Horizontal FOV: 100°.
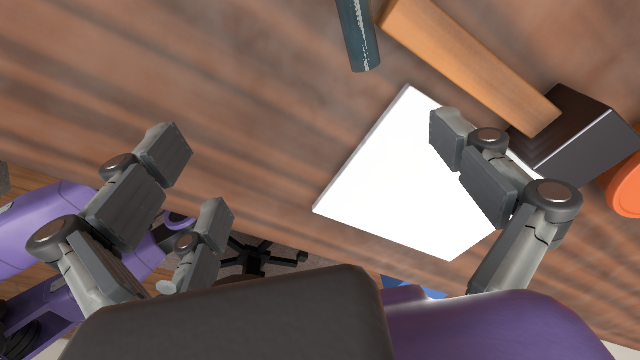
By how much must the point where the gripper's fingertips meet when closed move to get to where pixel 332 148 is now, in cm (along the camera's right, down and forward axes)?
(1.5, -1.4, 10.3)

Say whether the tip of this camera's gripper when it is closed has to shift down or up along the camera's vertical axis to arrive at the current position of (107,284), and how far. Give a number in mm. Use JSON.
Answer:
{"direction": "down", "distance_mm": 40}

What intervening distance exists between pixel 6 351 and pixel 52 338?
2.56 inches

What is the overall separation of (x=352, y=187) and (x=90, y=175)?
0.839ft

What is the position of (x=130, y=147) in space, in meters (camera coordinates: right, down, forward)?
(-0.171, -0.029, 0.243)

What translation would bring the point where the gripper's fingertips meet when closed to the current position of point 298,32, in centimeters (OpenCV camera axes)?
(-1.2, -8.9, 3.9)

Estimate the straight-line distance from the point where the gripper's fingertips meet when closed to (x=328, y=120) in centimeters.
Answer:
9.2

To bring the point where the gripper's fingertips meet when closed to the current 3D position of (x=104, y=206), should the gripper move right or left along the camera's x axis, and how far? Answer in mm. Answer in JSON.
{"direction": "left", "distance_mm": 69}

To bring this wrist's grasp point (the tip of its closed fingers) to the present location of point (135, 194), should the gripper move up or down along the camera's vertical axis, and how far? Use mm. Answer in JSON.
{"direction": "down", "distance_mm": 22}

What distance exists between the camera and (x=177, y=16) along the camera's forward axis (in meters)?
0.182

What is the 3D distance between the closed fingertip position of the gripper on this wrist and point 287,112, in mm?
91

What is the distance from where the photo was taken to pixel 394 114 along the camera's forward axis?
22.6 centimetres

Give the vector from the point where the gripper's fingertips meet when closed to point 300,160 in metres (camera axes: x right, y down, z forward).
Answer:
(-0.016, -0.003, 0.109)

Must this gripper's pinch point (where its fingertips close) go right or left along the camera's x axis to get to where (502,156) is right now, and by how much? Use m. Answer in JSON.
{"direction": "right", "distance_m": 0.074}

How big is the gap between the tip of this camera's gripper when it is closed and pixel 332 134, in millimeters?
98

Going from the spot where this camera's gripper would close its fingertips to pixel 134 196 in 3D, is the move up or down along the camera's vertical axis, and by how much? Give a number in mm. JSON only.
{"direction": "down", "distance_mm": 22}

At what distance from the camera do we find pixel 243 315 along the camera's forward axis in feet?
0.078

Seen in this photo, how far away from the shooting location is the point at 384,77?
21.6 centimetres

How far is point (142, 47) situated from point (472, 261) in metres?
0.458

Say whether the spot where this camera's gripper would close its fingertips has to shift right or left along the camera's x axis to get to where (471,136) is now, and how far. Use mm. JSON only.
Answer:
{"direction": "right", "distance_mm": 68}
